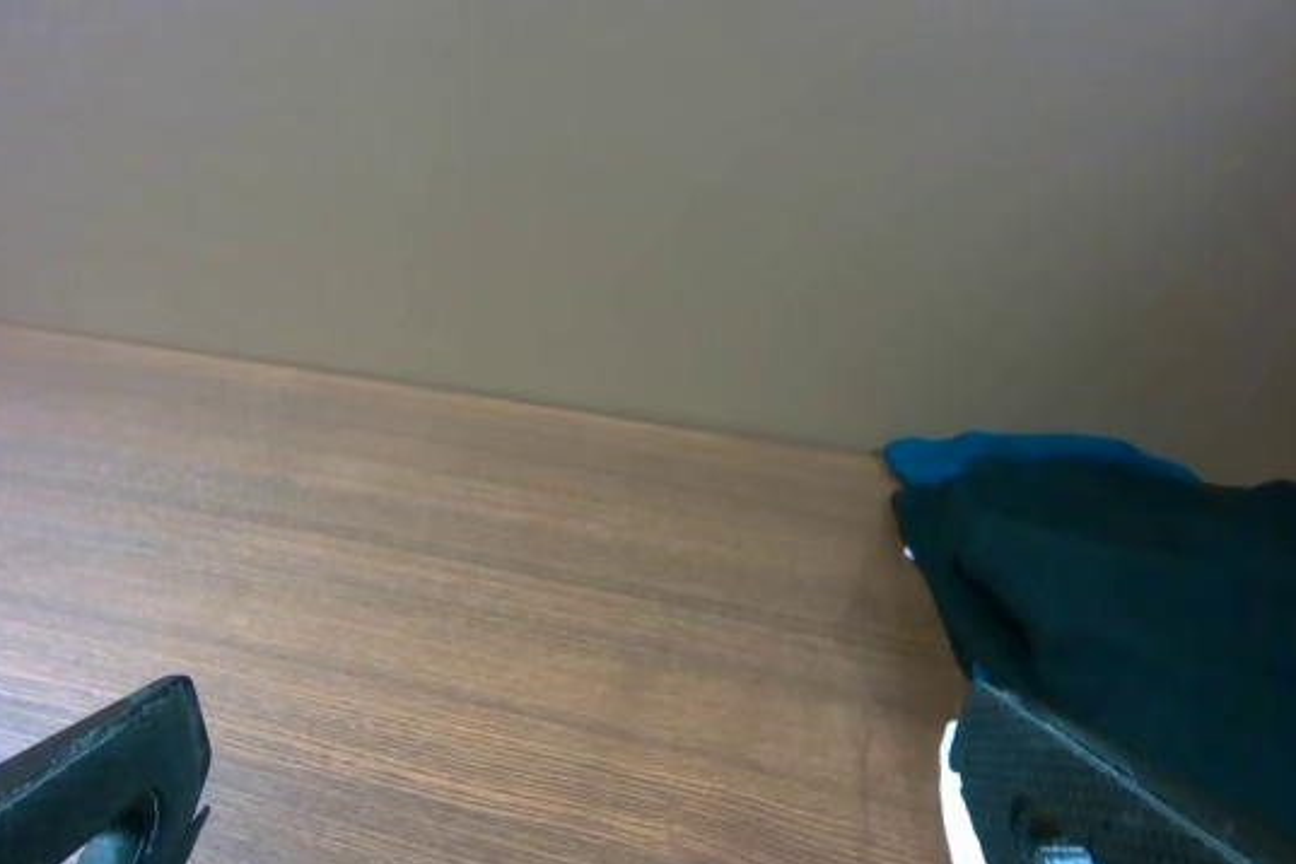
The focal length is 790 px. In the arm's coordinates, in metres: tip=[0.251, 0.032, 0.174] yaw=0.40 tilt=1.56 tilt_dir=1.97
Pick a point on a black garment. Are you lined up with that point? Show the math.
Black garment: at (1154, 599)
Spot straight below the gripper: below the image
Offset right in the image ≈ 0.235 m
Offset up in the image ≈ 0.185 m
Image right, in the arm's axes = (cos(yaw), sin(yaw)) = (cos(0.40), sin(0.40)) = (0.921, 0.389)
Image up, in the arm's axes = (-sin(yaw), cos(yaw)) = (-0.389, 0.921)
Move = offset right · image right + offset up · image up = 0.235 · (0.921, 0.389) + 0.185 · (-0.389, 0.921) = (0.144, 0.262) m
Goal = tip + move = (0.251, 0.032) + (0.144, 0.262) = (0.395, 0.294) m
Length of the move = √(0.144² + 0.262²) = 0.299 m
Lined up (within 0.02 m)? 0.299 ≥ 0.02, so no
